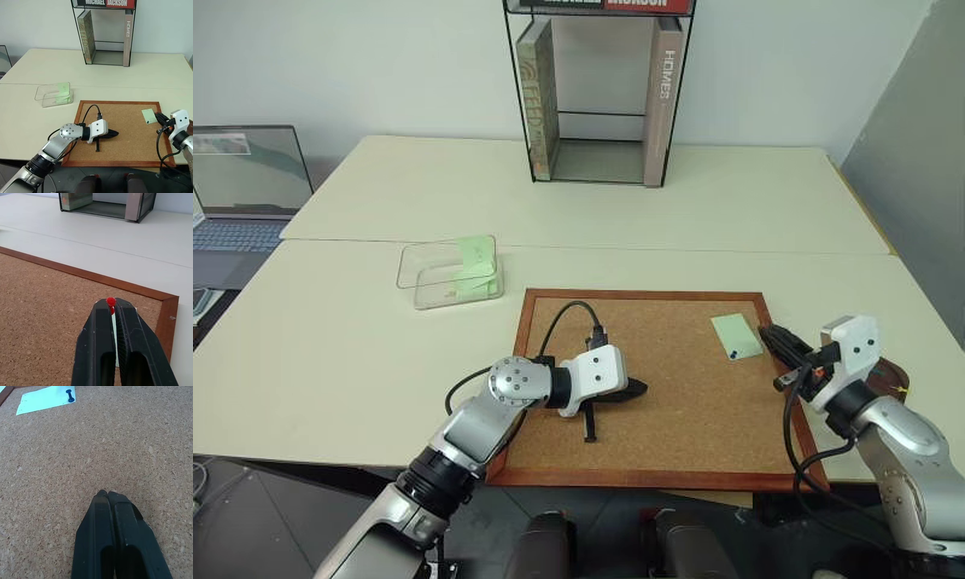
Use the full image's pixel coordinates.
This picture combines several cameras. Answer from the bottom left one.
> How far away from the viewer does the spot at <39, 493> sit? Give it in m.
Roughly 0.117 meters
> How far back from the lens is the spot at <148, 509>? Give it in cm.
Roughly 9.7 centimeters
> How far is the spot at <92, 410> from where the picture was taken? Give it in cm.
Roughly 16.7 centimeters
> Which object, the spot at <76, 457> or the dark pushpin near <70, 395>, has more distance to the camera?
The dark pushpin near <70, 395>
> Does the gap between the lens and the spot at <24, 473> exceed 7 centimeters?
Yes
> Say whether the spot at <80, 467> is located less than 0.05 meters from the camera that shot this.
No
